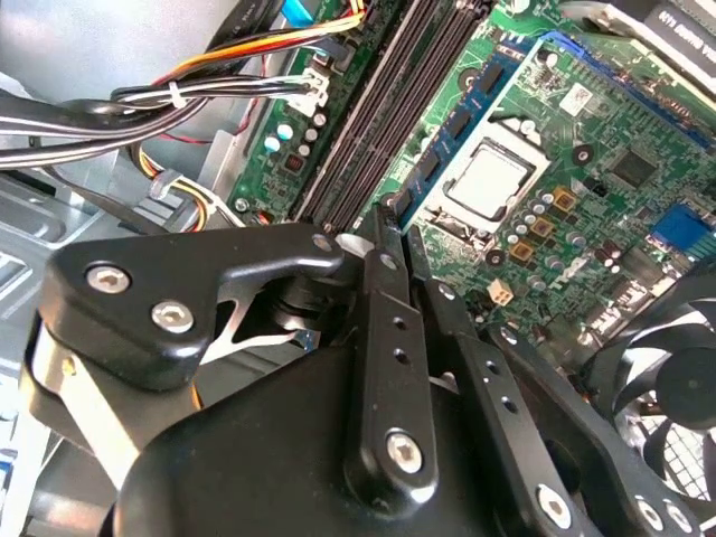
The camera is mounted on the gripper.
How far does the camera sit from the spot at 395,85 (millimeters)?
215
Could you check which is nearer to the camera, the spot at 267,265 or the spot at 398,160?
spot at 267,265
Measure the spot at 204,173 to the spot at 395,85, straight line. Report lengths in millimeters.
116
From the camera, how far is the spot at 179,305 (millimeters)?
77
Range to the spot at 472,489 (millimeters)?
73
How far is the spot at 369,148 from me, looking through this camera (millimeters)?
229
